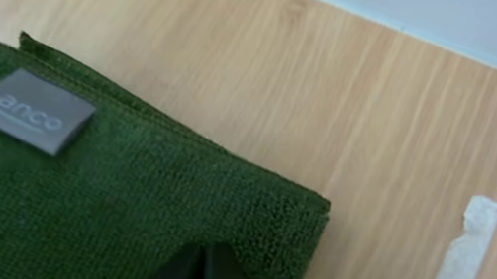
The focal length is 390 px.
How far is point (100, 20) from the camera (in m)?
0.200
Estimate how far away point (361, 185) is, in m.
0.156
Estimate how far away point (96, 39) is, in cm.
19.6
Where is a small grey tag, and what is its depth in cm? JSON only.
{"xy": [31, 108], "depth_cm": 13.6}
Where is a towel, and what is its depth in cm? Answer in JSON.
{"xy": [44, 238], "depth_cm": 12.8}
